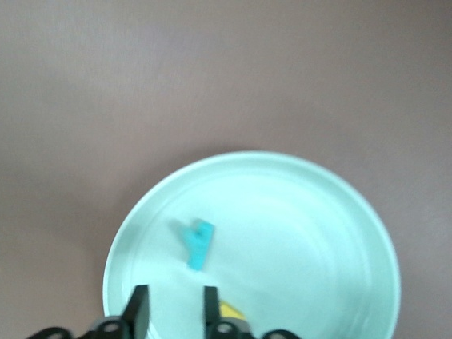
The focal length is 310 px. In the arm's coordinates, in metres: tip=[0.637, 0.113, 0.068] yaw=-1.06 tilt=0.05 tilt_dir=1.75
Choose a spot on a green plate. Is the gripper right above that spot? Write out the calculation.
Green plate: pixel (302, 257)
Spot straight below the gripper: (186, 266)
Gap right in the picture ≈ 0.084 m
Gap up in the picture ≈ 0.006 m
Picture right, in the arm's axes = (cos(yaw), sin(yaw)) = (cos(-1.06), sin(-1.06)) = (0.489, -0.872)
Picture up, in the arm's axes = (-sin(yaw), cos(yaw)) = (0.872, 0.489)
Move = gap right × picture right + gap up × picture up = 0.084 × (0.489, -0.872) + 0.006 × (0.872, 0.489) = (0.046, -0.070) m
Goal = tip + move = (0.637, 0.113) + (0.046, -0.070) = (0.683, 0.043) m
Length of the move = √(0.046² + (-0.070)²) = 0.084 m
Lined up (within 0.02 m)? 0.084 ≥ 0.02, so no
